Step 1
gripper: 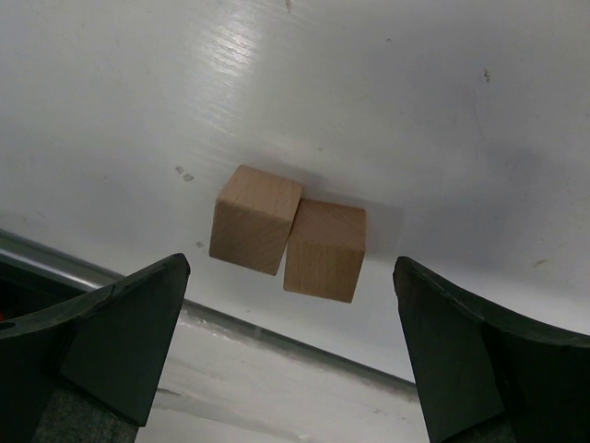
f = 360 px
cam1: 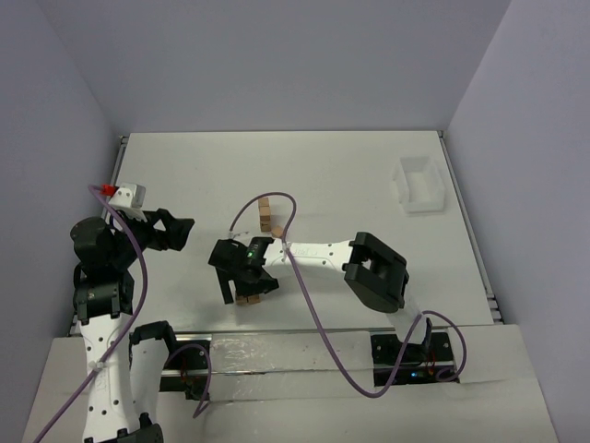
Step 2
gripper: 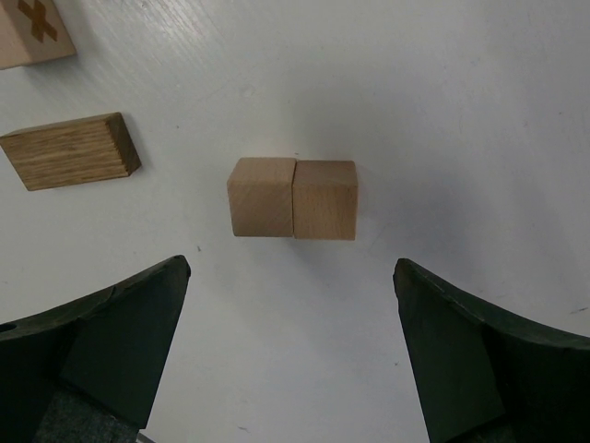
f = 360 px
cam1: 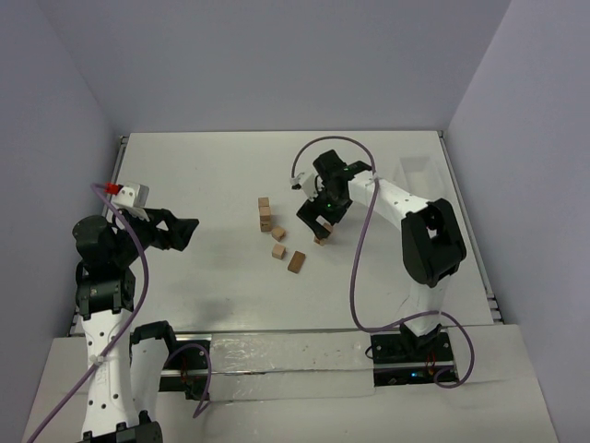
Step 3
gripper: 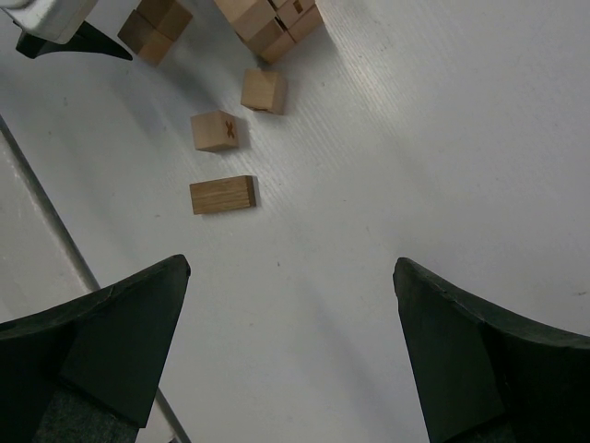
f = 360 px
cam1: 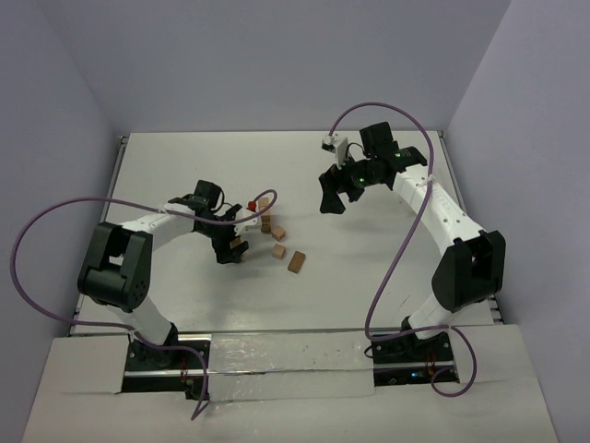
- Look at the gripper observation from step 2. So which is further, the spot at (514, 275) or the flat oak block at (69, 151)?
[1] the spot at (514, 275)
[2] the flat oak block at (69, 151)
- [1] the spot at (514, 275)
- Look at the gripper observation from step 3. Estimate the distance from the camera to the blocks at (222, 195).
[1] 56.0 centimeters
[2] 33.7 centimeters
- [2] 33.7 centimeters
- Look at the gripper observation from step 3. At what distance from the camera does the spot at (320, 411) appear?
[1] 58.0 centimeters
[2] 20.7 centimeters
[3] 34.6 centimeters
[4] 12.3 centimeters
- [3] 34.6 centimeters
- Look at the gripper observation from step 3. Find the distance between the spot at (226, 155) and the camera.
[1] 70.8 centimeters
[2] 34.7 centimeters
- [2] 34.7 centimeters
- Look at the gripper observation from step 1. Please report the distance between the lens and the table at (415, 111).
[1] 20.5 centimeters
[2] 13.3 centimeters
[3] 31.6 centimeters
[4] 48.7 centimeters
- [2] 13.3 centimeters
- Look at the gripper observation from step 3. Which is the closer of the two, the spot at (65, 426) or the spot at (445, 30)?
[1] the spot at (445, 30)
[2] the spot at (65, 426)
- [2] the spot at (65, 426)
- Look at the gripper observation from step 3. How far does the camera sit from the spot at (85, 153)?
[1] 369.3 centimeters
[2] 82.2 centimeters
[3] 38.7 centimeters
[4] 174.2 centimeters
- [3] 38.7 centimeters
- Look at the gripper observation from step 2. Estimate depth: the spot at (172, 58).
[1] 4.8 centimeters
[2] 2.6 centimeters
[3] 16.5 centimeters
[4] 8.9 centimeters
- [3] 16.5 centimeters
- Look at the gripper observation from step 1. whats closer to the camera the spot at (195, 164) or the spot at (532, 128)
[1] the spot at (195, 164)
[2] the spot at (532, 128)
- [2] the spot at (532, 128)
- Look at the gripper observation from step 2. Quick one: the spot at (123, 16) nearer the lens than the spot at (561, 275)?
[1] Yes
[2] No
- [1] Yes
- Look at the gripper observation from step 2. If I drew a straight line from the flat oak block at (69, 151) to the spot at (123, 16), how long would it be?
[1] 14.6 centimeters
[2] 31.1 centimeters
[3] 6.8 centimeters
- [3] 6.8 centimeters
